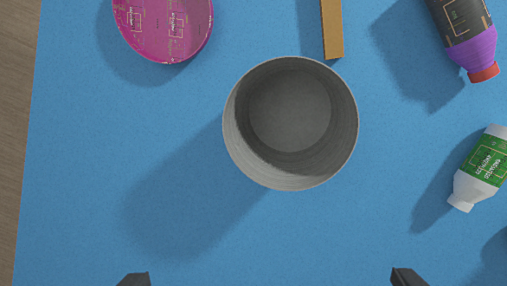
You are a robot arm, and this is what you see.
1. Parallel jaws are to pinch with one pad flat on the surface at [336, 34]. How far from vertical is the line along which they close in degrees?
0
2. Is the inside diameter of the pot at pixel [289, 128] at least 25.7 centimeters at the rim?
no
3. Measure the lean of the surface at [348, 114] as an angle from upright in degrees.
5
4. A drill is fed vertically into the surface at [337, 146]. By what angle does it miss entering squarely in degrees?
85
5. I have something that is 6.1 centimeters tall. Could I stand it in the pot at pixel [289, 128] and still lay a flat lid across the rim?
yes
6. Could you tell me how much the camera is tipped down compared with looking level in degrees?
73
